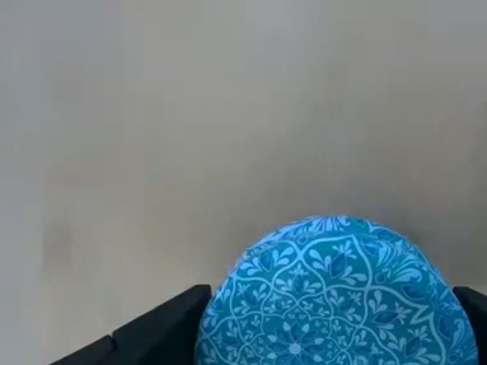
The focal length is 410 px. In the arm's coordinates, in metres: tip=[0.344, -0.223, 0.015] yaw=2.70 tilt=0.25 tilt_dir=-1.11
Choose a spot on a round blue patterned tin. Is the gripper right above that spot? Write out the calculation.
Round blue patterned tin: at (337, 337)
Where the gripper would land: (328, 304)
Gap right in the picture ≈ 0.005 m
Gap up in the picture ≈ 0.002 m
Picture right, in the arm's axes = (cos(yaw), sin(yaw)) = (cos(2.70), sin(2.70)) = (-0.904, 0.427)
Picture up, in the arm's axes = (-sin(yaw), cos(yaw)) = (-0.427, -0.904)
Move = gap right × picture right + gap up × picture up = 0.005 × (-0.904, 0.427) + 0.002 × (-0.427, -0.904) = (-0.005, 0.000) m
Target = tip + move = (0.344, -0.223) + (-0.005, 0.000) = (0.339, -0.223) m
Length of the move = √((-0.005)² + 0.000²) = 0.005 m
Lined up (within 0.02 m)? 0.005 < 0.02, so yes
